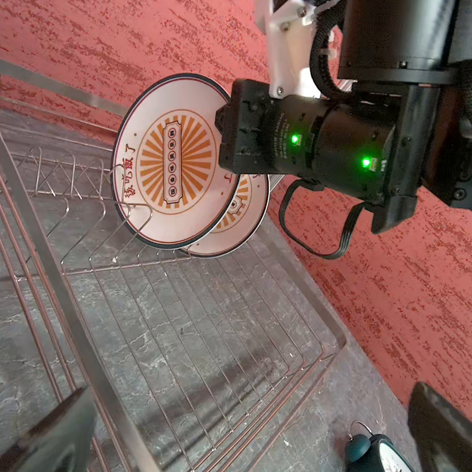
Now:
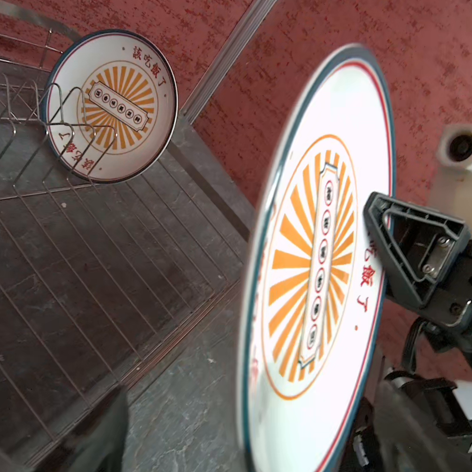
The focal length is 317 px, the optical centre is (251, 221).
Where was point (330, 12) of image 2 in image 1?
hidden
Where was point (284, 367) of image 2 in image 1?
hidden
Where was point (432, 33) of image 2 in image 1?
out of view
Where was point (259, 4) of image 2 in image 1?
hidden
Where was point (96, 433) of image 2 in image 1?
on the gripper
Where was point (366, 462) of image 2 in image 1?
out of view
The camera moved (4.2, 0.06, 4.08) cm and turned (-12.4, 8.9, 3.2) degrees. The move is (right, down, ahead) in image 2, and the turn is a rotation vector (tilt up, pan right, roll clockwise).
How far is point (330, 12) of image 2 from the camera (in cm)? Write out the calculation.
Same point in image 1: hidden, so can't triangulate
Estimated depth: about 72.2 cm
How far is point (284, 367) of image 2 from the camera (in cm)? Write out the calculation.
Same point in image 1: hidden, so can't triangulate
Estimated depth: about 12.7 cm
